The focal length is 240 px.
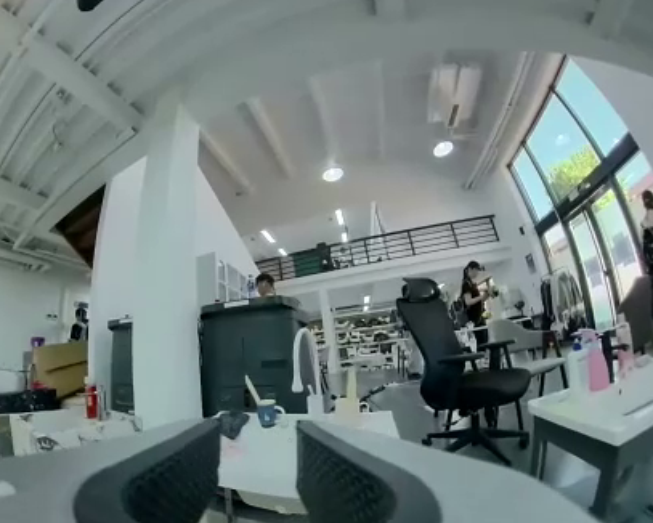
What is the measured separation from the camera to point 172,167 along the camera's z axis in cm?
109.2

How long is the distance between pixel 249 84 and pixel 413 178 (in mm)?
5883

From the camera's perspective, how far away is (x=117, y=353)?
1.016 metres

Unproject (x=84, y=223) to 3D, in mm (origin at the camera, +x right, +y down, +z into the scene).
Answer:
(-2694, -575, 1930)

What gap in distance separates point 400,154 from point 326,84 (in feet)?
8.805

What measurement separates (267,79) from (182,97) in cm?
57.7

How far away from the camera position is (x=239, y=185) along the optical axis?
6421 mm

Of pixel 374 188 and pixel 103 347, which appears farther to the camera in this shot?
pixel 374 188

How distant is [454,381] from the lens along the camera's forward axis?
113.3 cm

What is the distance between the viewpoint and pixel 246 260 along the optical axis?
143.78 inches

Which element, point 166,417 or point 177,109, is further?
point 177,109

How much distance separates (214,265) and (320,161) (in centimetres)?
502.9

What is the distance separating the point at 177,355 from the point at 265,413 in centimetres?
46.4

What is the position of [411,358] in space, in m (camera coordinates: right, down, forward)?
(1.519, 1.600, 4.027)

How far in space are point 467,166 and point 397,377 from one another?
552.7cm

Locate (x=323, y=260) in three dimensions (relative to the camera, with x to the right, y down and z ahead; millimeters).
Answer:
(-79, -26, 6562)

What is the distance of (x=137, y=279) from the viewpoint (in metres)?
0.895

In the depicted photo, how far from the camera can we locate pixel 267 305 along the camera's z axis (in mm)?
1083

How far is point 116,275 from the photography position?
4.522 ft

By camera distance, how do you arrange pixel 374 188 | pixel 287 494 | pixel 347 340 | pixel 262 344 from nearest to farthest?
1. pixel 287 494
2. pixel 262 344
3. pixel 347 340
4. pixel 374 188

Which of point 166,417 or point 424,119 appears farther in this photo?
point 424,119

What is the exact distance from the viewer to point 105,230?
137.7cm

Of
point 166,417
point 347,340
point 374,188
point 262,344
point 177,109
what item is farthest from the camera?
point 374,188
